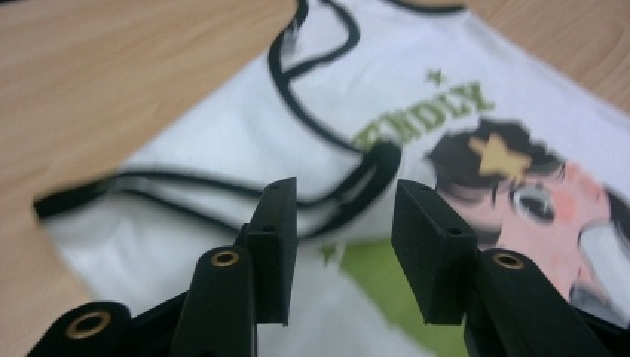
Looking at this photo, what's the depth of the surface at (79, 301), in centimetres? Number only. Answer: 13.8
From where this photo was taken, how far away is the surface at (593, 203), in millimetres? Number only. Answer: 184
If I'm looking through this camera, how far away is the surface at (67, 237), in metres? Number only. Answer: 0.155
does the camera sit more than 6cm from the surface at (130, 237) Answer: Yep
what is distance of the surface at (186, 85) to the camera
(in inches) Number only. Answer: 8.9
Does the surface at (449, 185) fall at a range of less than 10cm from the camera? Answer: Nope
